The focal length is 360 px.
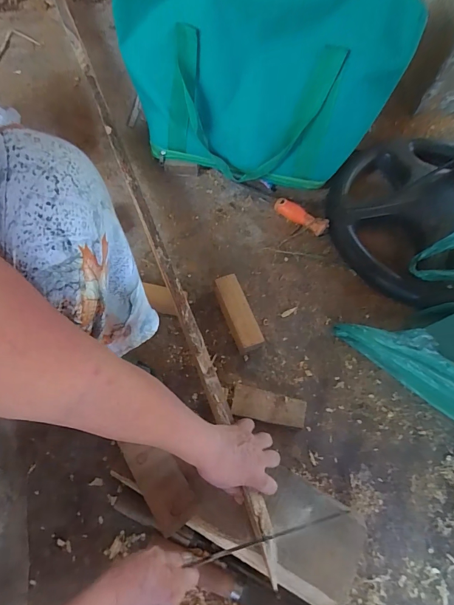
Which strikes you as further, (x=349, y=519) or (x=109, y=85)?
(x=109, y=85)

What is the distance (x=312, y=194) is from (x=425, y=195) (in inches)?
8.12

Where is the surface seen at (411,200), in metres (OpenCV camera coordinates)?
(0.332, -0.181, 0.720)

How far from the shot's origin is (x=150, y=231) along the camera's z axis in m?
0.639

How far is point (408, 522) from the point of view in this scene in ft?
1.750

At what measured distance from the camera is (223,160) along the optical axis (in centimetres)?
74.2

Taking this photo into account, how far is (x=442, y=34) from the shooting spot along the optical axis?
0.818 meters

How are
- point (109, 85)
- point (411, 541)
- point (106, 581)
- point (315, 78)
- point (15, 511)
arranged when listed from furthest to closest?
point (109, 85) > point (315, 78) > point (411, 541) > point (15, 511) > point (106, 581)

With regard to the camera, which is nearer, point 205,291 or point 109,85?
point 205,291

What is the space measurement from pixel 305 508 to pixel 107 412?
13.99 inches

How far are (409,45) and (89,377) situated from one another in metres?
0.755

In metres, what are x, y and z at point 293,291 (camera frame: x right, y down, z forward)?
(0.115, -0.014, 0.688)

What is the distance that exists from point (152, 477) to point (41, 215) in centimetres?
38.6

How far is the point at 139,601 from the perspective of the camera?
13.45 inches

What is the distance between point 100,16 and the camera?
41.00 inches

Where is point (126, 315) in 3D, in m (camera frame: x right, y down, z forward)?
(-0.111, 0.017, 0.379)

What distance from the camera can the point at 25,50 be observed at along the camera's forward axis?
0.994 meters

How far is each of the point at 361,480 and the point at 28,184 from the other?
1.902 ft

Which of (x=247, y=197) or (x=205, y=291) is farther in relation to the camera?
(x=247, y=197)

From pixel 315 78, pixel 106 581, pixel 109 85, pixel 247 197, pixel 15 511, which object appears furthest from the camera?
pixel 109 85

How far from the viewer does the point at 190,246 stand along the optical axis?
0.714m

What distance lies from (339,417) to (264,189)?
1.588 ft

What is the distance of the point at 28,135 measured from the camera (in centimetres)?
22.5
